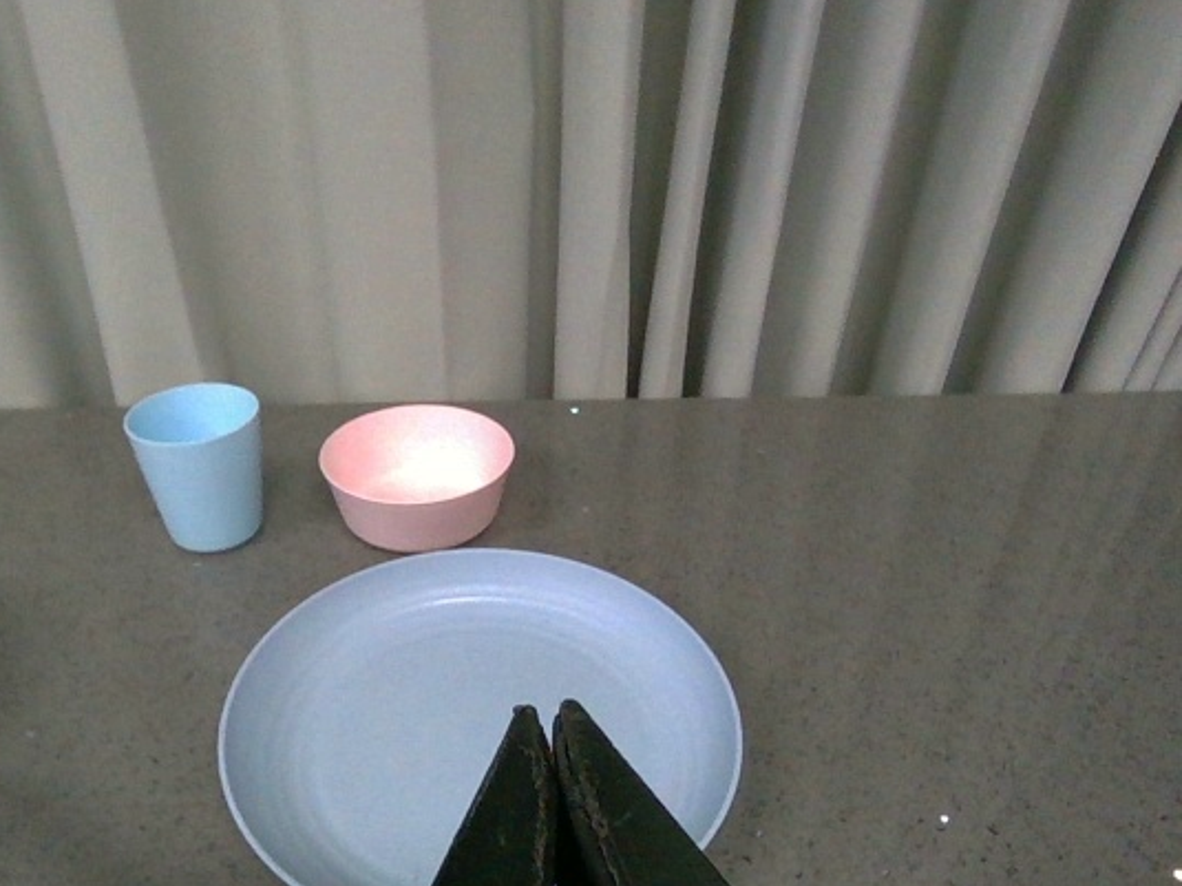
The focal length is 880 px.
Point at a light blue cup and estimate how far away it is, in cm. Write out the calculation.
Position in the image: (188, 469)
Edges: (191, 385), (196, 551)
Apparent size = sqrt((196 - 191)**2 + (551 - 385)**2) = 166 px
Real size ~ 10.0 cm
Depth = focal length * real size / apparent size = 880 * 10.0 / 166 = 53.0 cm
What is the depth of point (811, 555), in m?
0.52
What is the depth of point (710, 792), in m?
0.35
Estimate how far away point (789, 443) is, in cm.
63.4
